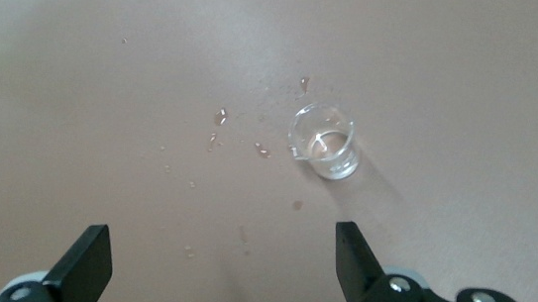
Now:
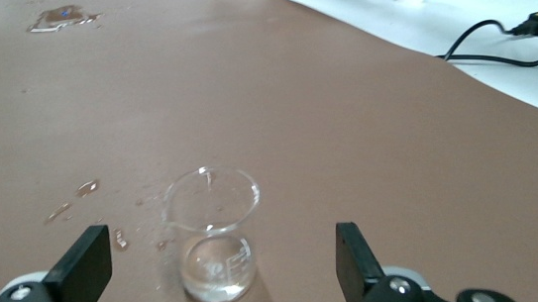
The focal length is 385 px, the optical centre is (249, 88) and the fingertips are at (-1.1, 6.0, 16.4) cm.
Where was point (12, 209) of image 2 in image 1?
[182, 146]
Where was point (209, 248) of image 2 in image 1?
[324, 143]
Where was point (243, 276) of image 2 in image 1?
[352, 158]
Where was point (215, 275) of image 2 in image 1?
[333, 163]
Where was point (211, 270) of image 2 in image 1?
[330, 160]
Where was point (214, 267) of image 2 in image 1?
[332, 158]
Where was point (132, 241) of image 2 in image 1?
[269, 148]
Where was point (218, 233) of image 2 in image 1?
[325, 133]
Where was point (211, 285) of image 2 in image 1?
[334, 169]
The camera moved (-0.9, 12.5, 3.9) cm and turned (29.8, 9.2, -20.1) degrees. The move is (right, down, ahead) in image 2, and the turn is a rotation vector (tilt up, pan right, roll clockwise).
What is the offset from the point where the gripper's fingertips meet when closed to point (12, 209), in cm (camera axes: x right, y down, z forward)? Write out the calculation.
Same point in image 1: (182, 146)
Lens distortion: small
Corrected for the turn = (182, 146) rotated by (-29.8, -9.2, 20.1) degrees = (28, 346)
Shift in y = 346 - 209 = 137 px
Pixels from centre = 346 - 88 = 258 px
Depth = (focal length × move down - pixels from centre × move ahead) / shift = (385 × 12.5 - 258 × 3.9) / 137 = (4812.5 - 1006.2) / 137 = 3806.3 / 137 = 27.8 cm
Right of the camera ≈ -17.4 cm
Down from the camera ≈ 8.8 cm
Offset = (right, down, depth) - fingertips = (-17.4, 8.8, 27.8) - (-1.1, 6.0, 16.4) = (-16.3, 2.8, 11.4) cm
If I closed now, would that point be between the fingertips? no
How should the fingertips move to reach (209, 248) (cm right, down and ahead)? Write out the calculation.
Same point in image 1: (324, 143)
Lens distortion: small
Corrected for the turn = (324, 143) rotated by (-29.8, -9.2, 20.1) degrees = (202, 400)
Shift in y = 400 - 248 = 152 px
Pixels from centre = 400 - 88 = 312 px
Depth = (focal length × move down - pixels from centre × move ahead) / shift = (385 × 12.5 - 312 × 3.9) / 152 = (4812.5 - 1216.8) / 152 = 3595.7 / 152 = 23.7 cm
Right of the camera = (x - centre x) × depth / focal length = (209 - 249) × 23.7 / 385 = -2.5 cm
Down from the camera = (y - centre y) × depth / focal length = (248 - 88) × 23.7 / 385 = 9.8 cm
Offset = (right, down, depth) - fingertips = (-2.5, 9.8, 23.7) - (-1.1, 6.0, 16.4) = (-1.4, 3.8, 7.3) cm
If I closed now, would that point be between the fingertips? no
